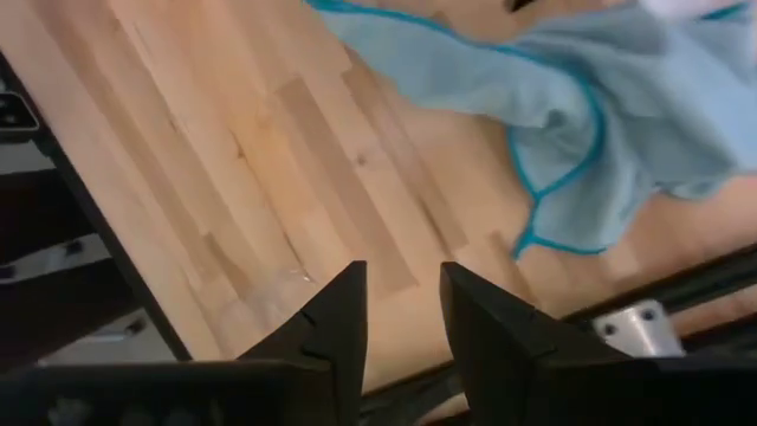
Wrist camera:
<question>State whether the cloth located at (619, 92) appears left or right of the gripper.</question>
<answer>right</answer>
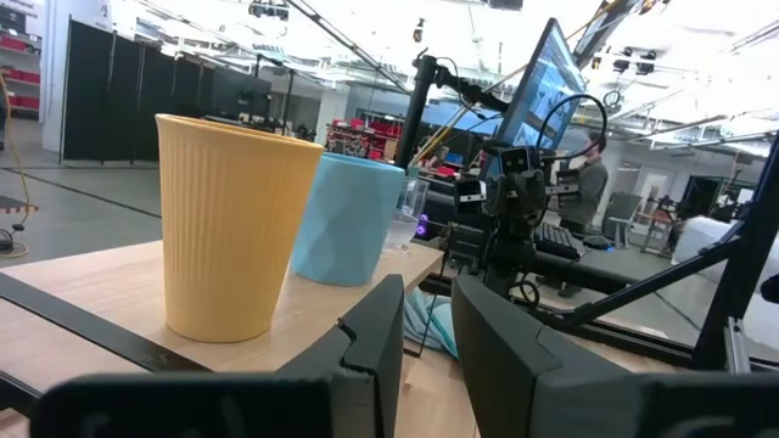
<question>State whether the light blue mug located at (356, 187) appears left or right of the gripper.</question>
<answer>left</answer>
